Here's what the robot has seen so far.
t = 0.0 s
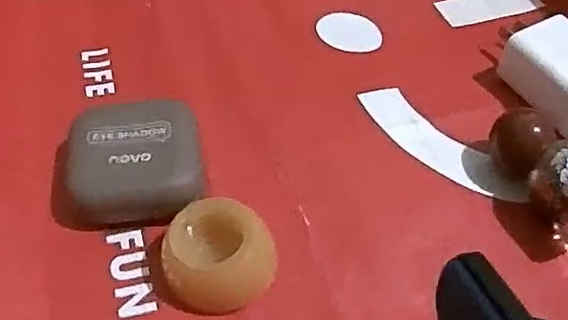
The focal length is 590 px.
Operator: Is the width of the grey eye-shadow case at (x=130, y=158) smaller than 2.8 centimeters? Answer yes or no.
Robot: No.
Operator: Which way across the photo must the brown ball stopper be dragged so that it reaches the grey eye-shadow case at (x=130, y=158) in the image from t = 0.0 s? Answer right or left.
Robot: Left.
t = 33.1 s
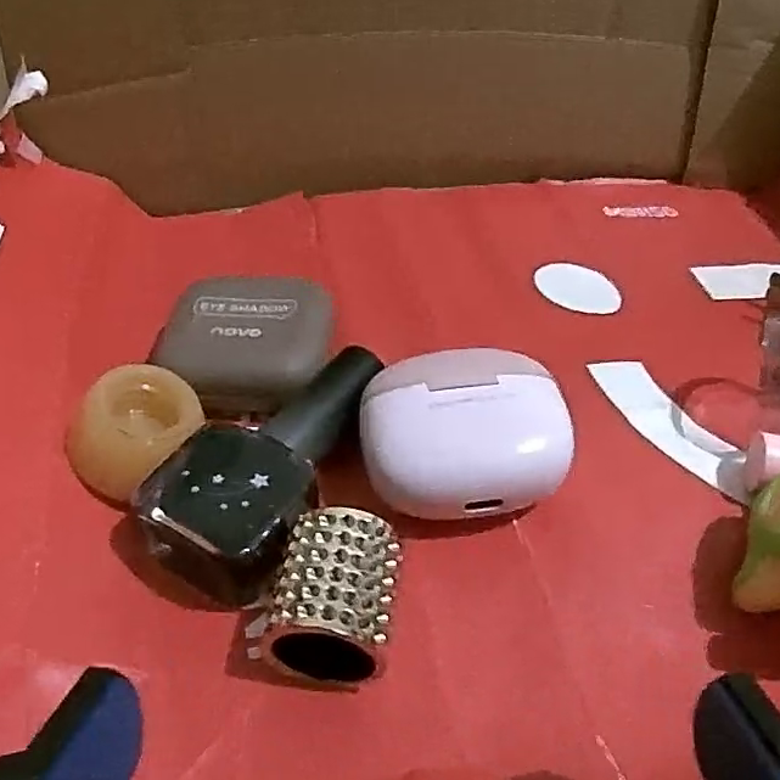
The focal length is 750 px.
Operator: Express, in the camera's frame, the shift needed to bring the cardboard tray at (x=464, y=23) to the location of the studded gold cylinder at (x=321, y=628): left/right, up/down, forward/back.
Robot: 3.7 centimeters left, 20.0 centimeters down, 10.9 centimeters back.
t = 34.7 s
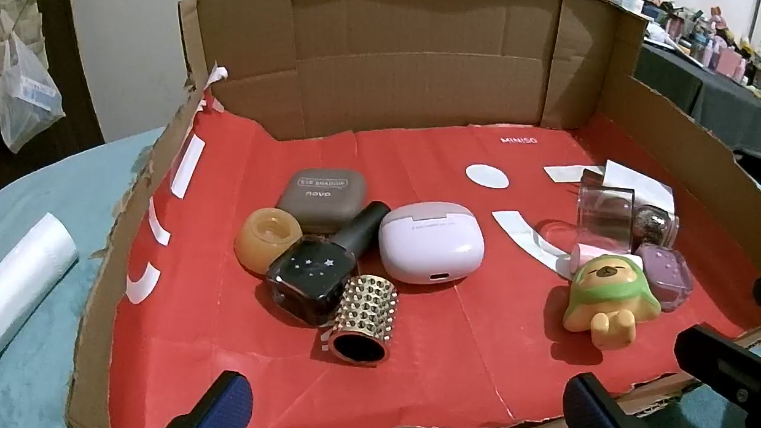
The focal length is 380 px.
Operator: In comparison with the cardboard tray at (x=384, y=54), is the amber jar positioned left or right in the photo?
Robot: Left.
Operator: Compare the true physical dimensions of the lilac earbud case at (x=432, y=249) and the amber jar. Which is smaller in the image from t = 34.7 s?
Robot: The amber jar.
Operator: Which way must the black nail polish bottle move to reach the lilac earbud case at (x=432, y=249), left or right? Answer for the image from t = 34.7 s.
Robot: Right.
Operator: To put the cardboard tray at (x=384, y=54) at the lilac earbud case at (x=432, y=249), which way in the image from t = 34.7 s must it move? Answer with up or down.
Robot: Down.
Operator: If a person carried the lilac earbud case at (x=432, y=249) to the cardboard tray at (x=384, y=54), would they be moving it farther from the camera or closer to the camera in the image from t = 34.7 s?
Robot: Farther.
